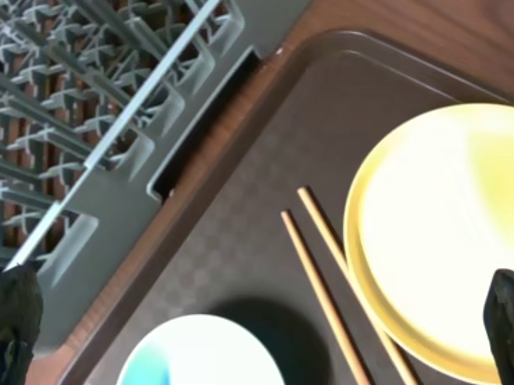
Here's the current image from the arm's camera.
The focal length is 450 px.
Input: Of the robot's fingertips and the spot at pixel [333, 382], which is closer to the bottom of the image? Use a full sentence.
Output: The spot at pixel [333, 382] is closer to the bottom edge than the robot's fingertips.
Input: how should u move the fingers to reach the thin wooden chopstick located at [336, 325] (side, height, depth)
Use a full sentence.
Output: Move 5.5 cm to the right, 17.8 cm down and 16.4 cm forward.
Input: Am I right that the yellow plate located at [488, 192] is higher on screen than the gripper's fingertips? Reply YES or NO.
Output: YES.
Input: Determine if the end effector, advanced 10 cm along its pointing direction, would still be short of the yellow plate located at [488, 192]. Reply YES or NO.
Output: YES
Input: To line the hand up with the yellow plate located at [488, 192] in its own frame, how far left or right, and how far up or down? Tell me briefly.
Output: Go 16.6 cm to the right and 9.7 cm down.
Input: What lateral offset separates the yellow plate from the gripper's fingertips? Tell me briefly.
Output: Maybe 16.6 cm to the right.
